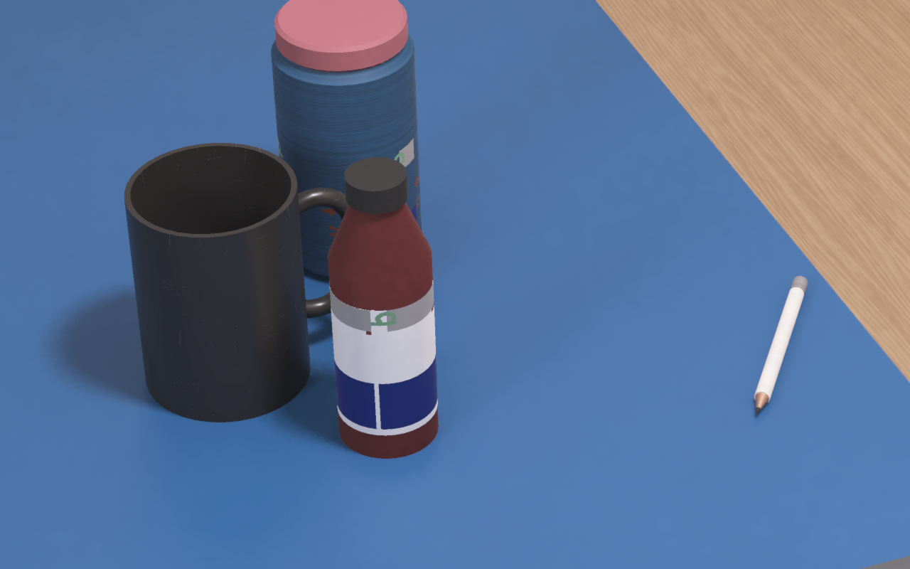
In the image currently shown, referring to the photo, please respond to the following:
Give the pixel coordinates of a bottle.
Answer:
(382, 316)

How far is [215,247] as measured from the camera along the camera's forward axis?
130.4cm

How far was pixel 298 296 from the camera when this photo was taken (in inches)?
53.42

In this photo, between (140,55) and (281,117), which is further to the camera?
(140,55)

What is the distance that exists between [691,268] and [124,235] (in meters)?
0.321

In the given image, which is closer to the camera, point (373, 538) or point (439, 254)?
point (373, 538)

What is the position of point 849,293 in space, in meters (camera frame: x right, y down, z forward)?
(0.388, 0.009, 2.620)

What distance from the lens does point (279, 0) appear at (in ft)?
5.667

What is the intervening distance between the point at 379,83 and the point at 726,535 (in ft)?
0.996

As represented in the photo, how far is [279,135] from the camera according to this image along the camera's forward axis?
1437 millimetres

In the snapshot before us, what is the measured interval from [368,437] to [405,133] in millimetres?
183

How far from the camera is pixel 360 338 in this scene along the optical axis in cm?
129.8

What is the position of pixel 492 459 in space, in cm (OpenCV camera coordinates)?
(1.9, 8.8, 133.6)

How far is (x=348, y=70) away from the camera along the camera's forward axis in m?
1.387

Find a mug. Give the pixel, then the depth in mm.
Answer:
(222, 284), 1317 mm

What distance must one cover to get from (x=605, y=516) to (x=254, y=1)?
22.01 inches

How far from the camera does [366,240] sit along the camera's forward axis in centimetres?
127.3

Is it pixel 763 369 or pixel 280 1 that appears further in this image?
pixel 280 1

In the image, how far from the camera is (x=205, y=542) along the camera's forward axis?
50.80 inches
